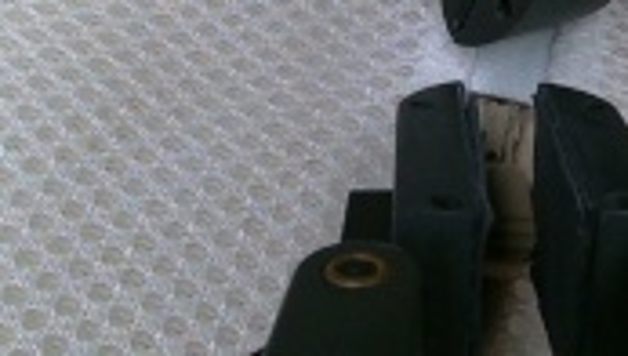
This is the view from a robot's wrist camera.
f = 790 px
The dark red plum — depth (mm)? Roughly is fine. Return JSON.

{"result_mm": null}

Any narrow beige strip in view? Return JSON.

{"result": true}

